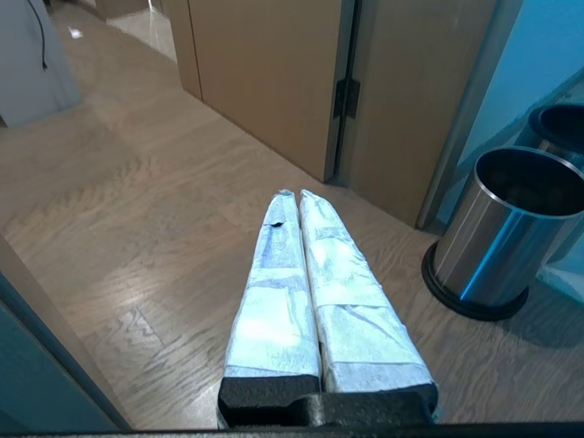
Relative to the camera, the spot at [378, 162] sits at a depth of 1.054 m.
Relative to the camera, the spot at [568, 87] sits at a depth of 1.616 m.
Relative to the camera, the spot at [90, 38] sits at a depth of 2.029 m.
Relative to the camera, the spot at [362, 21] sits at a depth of 0.885 m.
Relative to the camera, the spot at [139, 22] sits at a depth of 2.175 m.
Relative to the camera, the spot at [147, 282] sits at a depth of 0.932 m.
